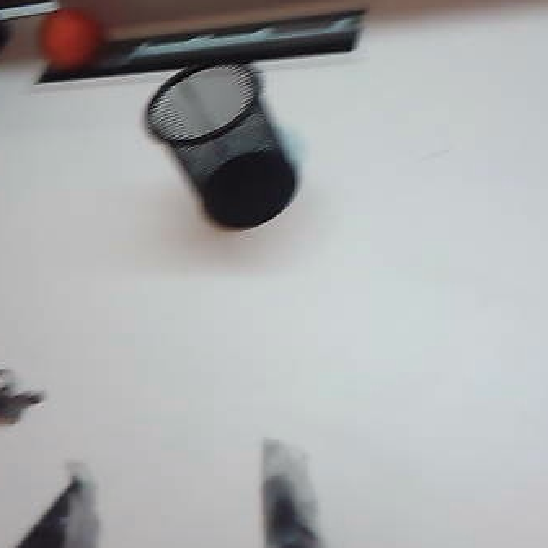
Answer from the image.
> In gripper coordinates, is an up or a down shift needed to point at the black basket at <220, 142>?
down
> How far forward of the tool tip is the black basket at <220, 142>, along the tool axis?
39.1 centimetres
